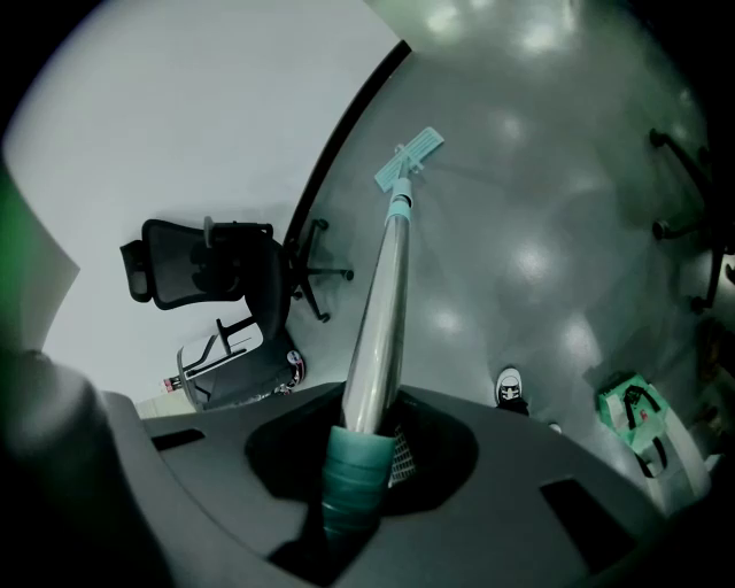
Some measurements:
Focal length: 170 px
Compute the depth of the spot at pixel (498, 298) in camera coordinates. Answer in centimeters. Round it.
approximately 56 cm
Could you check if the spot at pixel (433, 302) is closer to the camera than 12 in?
no
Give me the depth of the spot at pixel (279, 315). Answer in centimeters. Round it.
approximately 76 cm
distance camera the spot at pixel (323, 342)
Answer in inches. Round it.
approximately 51 in
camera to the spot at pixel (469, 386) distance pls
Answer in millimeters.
approximately 669 mm
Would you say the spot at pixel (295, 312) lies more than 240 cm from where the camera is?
no
